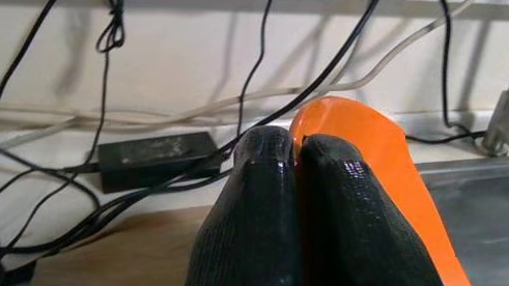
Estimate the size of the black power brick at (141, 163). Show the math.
Real size ≈ 11.9 cm
Edge pixels: (99, 169), (211, 155)
Size in the image = √((211 - 99)² + (169 - 155)²) = 113 px
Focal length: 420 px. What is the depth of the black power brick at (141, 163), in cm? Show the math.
Distance from the camera = focal length × real size / size in the image = 420 × 11.9 / 113 = 44.2 cm
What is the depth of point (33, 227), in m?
0.387
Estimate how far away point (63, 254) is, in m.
0.344
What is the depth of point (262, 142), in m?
0.086
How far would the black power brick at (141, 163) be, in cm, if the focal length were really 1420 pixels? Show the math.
Distance from the camera = focal length × real size / size in the image = 1420 × 11.9 / 113 = 149.5 cm
